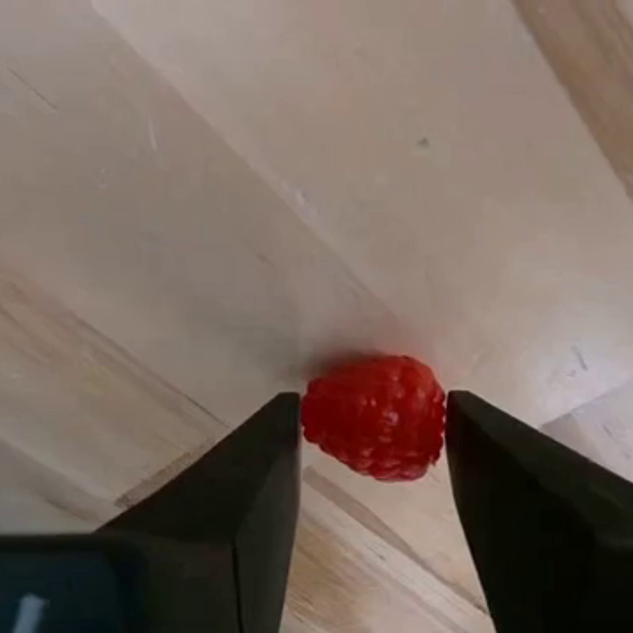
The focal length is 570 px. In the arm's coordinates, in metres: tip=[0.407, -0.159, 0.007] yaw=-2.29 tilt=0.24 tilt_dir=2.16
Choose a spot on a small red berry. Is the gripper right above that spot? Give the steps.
Small red berry: pixel (373, 417)
Where the gripper would land: (381, 414)
Offset right in the image ≈ -0.003 m
Offset up in the image ≈ 0.004 m
Image right, in the arm's axes = (cos(yaw), sin(yaw)) = (cos(-2.29), sin(-2.29)) = (-0.659, -0.752)
Image up, in the arm's axes = (-sin(yaw), cos(yaw)) = (0.752, -0.659)
Move = offset right × image right + offset up × image up = -0.003 × (-0.659, -0.752) + 0.004 × (0.752, -0.659) = (0.005, 0.000) m
New position = tip + move = (0.407, -0.159) + (0.005, 0.000) = (0.412, -0.159) m
Distance to move = √(0.005² + 0.000²) = 0.005 m
Lined up (within 0.02 m)? 0.005 < 0.02, so yes
